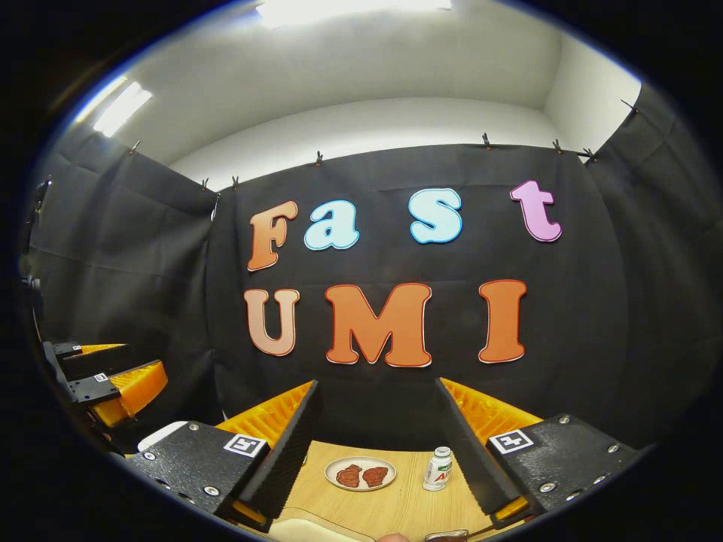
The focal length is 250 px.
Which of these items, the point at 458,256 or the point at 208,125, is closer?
the point at 458,256

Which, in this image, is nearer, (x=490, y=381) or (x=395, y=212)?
(x=490, y=381)

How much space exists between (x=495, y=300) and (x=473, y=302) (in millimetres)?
76

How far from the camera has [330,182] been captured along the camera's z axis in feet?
3.012

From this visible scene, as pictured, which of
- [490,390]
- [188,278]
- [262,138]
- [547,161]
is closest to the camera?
[490,390]

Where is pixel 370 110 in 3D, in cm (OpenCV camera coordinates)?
(3.3, -107.2, 111.8)

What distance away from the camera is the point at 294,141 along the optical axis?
1135 millimetres

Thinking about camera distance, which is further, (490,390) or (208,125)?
(208,125)

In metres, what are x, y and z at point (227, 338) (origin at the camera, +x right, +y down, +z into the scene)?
(-0.580, 0.324, 0.887)

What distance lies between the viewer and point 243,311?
89.3 centimetres

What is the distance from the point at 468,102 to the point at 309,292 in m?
1.498

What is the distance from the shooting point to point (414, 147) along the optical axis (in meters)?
0.870

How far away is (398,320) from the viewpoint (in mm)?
734

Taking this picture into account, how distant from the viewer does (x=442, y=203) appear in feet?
2.580

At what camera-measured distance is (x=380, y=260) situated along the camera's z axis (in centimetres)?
79.2

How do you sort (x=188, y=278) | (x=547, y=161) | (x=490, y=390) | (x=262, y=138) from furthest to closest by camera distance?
1. (x=262, y=138)
2. (x=188, y=278)
3. (x=547, y=161)
4. (x=490, y=390)

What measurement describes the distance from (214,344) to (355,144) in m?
1.266

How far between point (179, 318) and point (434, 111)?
178.6cm

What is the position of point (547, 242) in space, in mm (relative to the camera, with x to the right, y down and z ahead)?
(638, -118, 646)

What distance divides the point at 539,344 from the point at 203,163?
2236mm

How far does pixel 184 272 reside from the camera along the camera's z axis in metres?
0.932

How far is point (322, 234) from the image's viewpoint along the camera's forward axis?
86.4 centimetres

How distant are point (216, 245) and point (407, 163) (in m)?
0.947
